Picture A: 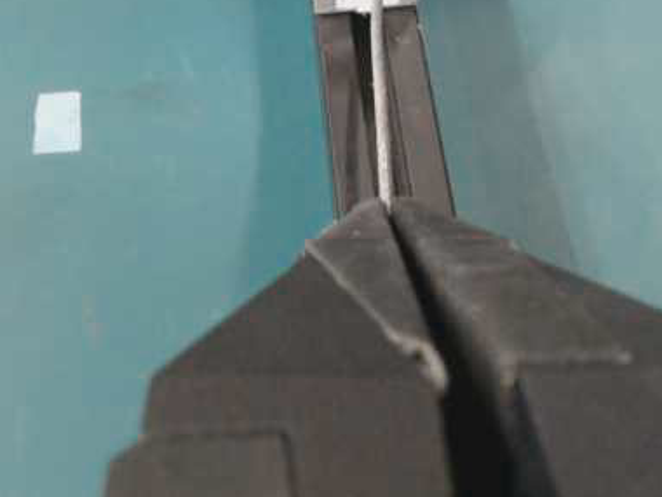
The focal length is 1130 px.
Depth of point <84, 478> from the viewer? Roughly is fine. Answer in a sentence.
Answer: It's 21 cm away.
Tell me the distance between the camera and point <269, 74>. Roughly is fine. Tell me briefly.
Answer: About 26 cm.
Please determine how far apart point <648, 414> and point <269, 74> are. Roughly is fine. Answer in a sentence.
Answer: I get 19 cm.
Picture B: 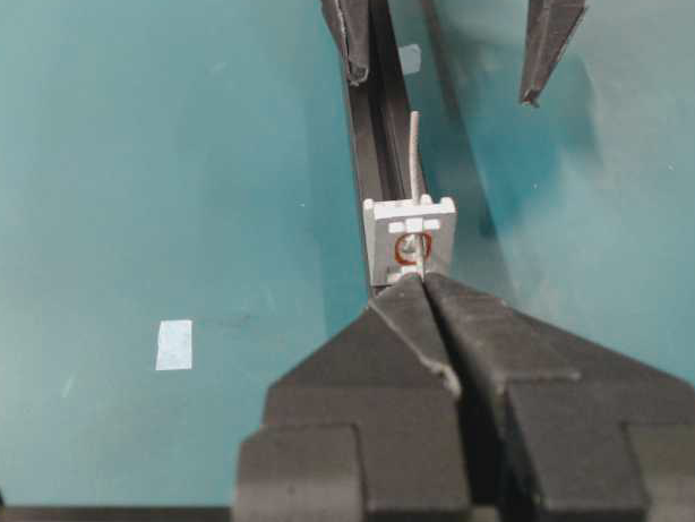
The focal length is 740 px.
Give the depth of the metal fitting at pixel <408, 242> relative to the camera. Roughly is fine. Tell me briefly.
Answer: Somewhere near 18 cm.
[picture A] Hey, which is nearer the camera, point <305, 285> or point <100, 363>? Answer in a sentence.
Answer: That would be point <305, 285>.
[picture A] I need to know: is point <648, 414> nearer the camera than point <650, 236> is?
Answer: yes
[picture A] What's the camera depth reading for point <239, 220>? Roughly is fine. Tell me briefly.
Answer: Somewhere near 24 cm.
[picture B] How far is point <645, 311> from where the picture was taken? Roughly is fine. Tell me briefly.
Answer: Depth: 23 cm.
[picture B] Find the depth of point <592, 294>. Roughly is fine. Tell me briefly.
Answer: Close to 23 cm.
